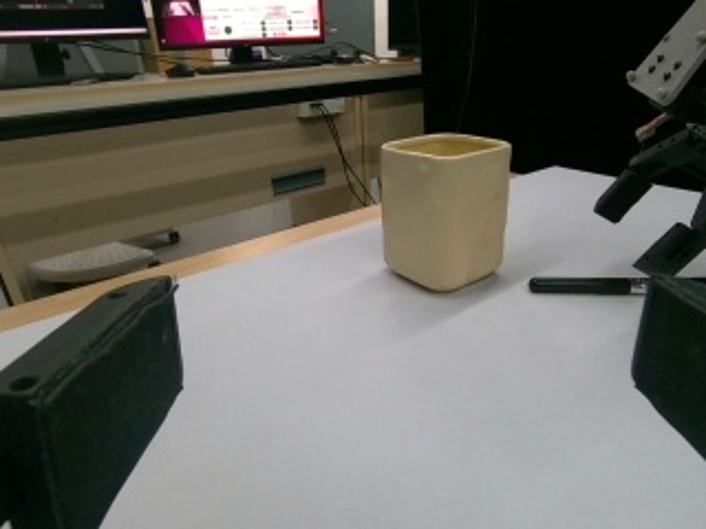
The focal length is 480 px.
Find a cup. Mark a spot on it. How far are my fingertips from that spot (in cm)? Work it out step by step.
Where the fingertips would meet: at (394, 296), depth ≈ 11.4 cm
Cup: at (444, 170), depth ≈ 33.3 cm
Forward = object depth − fingertip depth = 33.3 − 11.4 = 21.9 cm
Right of the fingertips ≈ 5.3 cm
Down from the fingertips ≈ -7.3 cm
Distance = √(forward² + right² + down²) = √(21.9² + 5.3² + (-7.3)²) = 23.7 cm
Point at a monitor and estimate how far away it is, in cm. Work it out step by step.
Location: (199, 25)
Edges: (157, 30), (325, 30)
Apparent size = 325 − 157 = 168 px
True size ≈ 61.1 cm
Depth = focal length × true size ÷ apparent size = 480 × 61.1 ÷ 168 = 174.6 cm
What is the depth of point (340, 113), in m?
1.665
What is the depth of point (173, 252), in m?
2.115
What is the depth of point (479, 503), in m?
0.207
